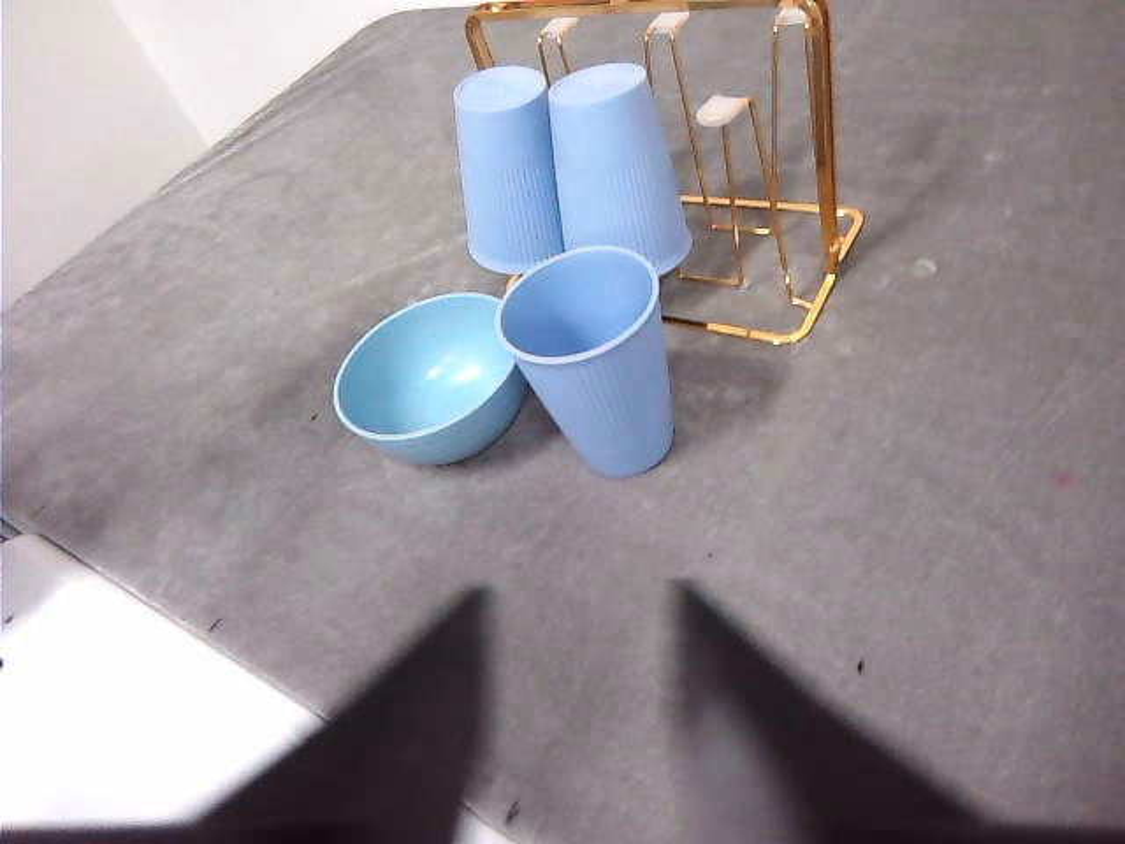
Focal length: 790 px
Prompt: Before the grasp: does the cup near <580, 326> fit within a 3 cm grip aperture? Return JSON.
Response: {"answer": false}

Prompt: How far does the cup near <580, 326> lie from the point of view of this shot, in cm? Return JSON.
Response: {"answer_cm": 42.7}

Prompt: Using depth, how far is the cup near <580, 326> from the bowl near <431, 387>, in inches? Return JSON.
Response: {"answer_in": 5.4}

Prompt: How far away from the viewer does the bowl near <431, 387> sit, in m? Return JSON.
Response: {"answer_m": 0.518}

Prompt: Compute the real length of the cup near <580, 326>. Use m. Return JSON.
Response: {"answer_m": 0.118}

